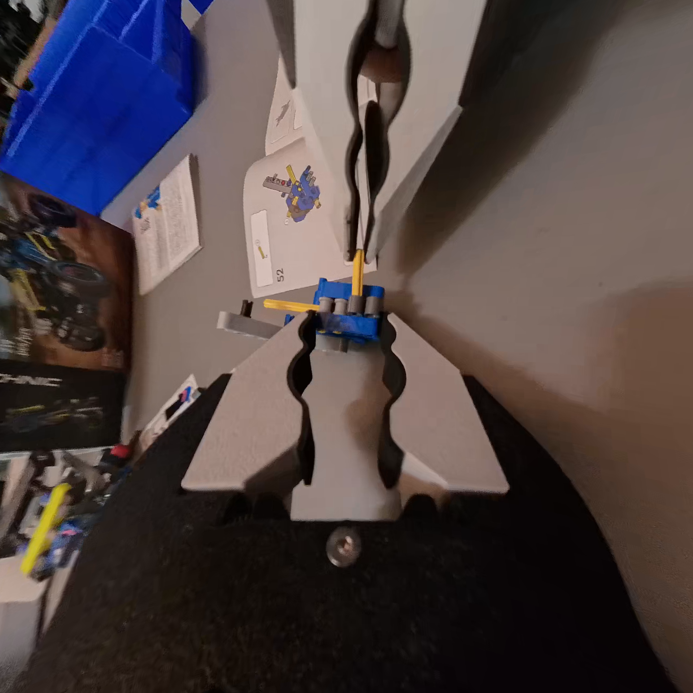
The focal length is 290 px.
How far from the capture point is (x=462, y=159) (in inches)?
6.38

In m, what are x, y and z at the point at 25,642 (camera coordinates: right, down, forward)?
(-0.316, 0.292, 0.287)

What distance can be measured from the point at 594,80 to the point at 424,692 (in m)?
0.223

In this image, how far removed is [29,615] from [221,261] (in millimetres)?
408

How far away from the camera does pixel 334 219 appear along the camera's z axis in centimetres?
12.6

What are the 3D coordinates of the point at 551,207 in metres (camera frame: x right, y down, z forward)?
(0.094, -0.064, 0.134)

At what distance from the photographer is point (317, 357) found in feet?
0.600

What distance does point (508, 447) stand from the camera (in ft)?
0.236

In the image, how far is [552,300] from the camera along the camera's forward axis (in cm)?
12.6

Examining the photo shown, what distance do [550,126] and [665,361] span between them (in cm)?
12.0

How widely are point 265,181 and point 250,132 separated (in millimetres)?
109

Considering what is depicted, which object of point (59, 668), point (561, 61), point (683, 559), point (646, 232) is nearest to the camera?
point (59, 668)

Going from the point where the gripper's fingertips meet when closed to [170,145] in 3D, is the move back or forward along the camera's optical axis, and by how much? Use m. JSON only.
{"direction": "forward", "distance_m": 0.218}

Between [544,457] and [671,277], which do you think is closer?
[544,457]

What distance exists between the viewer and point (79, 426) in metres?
0.249

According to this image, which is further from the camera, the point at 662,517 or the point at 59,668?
the point at 662,517

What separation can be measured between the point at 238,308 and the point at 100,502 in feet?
0.583

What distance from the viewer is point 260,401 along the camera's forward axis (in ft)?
0.277

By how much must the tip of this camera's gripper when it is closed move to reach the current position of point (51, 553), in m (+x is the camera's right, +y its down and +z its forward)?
(-0.183, 0.143, 0.028)

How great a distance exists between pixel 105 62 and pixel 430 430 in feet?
1.500

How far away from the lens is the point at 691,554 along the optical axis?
0.091 meters

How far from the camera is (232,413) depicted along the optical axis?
3.16 inches

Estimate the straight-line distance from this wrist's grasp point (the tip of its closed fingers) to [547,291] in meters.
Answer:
0.092

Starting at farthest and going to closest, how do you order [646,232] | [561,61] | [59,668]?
[561,61] → [646,232] → [59,668]

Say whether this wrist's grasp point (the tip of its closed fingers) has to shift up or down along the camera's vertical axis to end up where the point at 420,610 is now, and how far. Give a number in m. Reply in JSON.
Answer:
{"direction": "down", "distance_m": 0.053}

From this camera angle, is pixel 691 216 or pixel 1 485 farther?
pixel 1 485

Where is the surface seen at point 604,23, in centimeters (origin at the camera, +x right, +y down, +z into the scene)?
(12.4, -15.5, 14.0)
